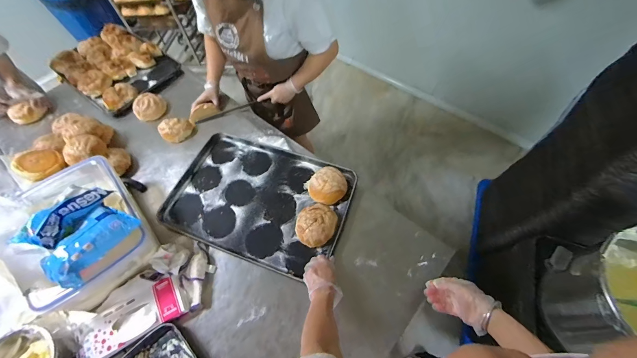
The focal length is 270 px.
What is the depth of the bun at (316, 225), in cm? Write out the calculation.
Edges: (317, 203), (317, 247)
True size: about 13.8 cm
Size in the image = 247 - 203 = 44 px
Depth = focal length * true size / size in the image = 270 * 13.8 / 44 = 84.7 cm
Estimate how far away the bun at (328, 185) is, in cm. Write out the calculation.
Edges: (341, 172), (313, 200)
True size: about 13.1 cm
Size in the image = sqrt((341 - 313)^2 + (200 - 172)^2) = 40 px
Depth = focal length * true size / size in the image = 270 * 13.1 / 40 = 88.4 cm
